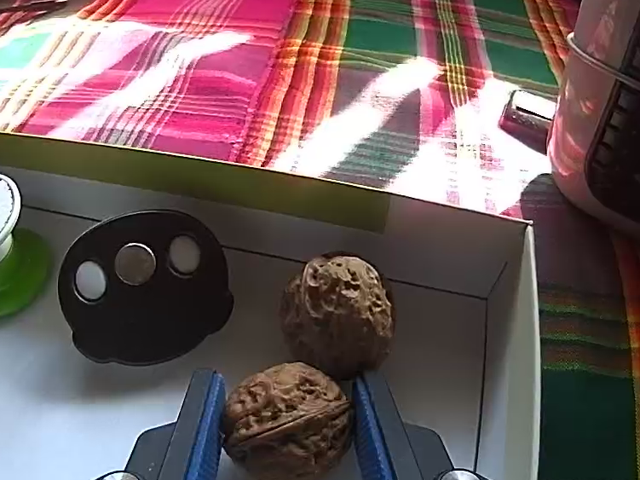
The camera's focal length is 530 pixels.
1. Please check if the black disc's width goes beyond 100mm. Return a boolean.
false
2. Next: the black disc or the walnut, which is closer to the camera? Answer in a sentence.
The walnut sits closer.
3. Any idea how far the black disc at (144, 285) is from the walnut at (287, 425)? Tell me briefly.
Estimated: 52mm.
